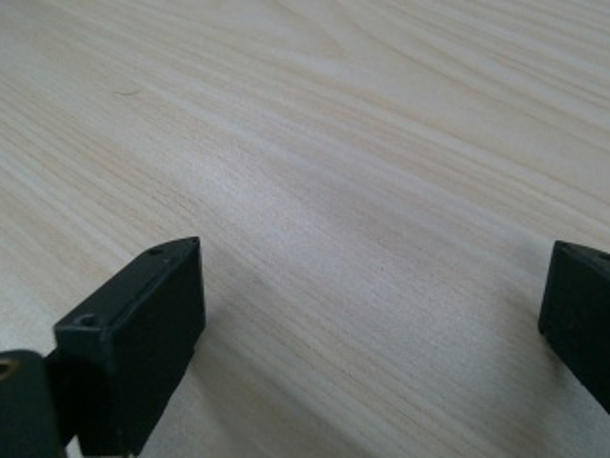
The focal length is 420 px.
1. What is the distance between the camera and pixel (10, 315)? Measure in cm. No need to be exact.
11cm
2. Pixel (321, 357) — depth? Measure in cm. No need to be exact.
10cm
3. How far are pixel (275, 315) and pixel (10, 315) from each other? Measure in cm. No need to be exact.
7cm
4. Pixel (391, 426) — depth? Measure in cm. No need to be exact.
9cm
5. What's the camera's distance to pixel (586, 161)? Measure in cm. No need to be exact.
12cm
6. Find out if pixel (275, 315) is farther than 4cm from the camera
yep
